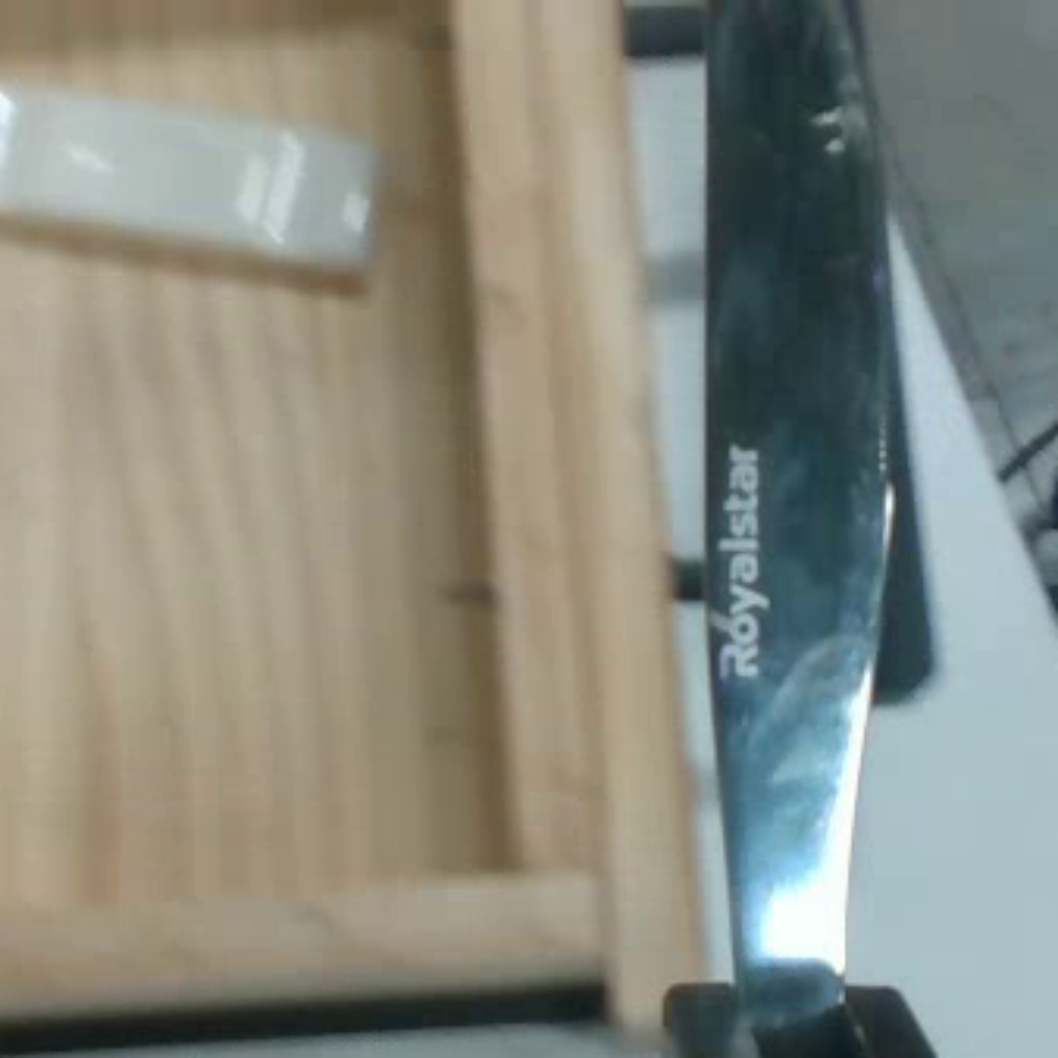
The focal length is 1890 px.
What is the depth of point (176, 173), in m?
0.477
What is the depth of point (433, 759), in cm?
43.7
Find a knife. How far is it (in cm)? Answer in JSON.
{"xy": [787, 564], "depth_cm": 17.8}
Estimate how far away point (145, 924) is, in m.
0.332
